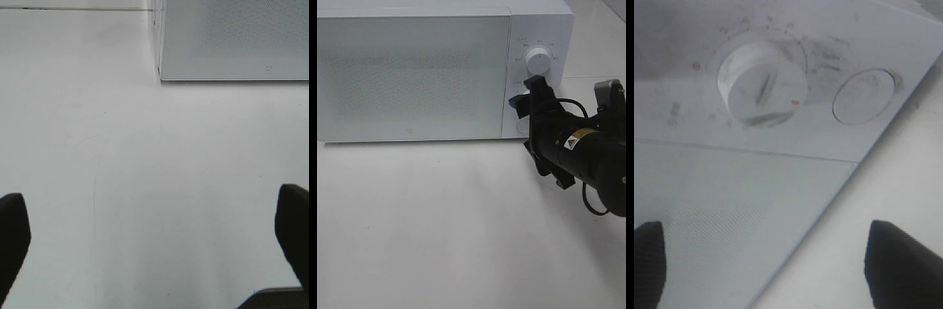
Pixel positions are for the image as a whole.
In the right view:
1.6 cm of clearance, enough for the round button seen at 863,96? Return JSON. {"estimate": false}
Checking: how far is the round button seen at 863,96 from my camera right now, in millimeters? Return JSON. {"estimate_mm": 186}
